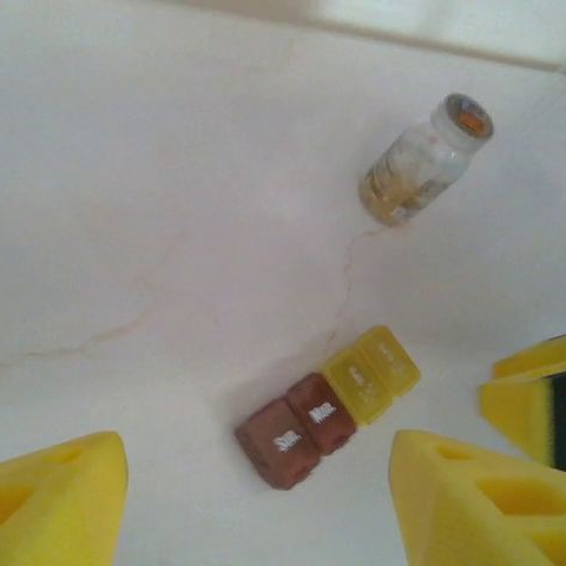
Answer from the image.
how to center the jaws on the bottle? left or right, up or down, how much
11.6 cm right, then 1.4 cm up
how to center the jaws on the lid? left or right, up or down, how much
12.9 cm right, then 3.8 cm up
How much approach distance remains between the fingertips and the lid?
approximately 23.7 cm
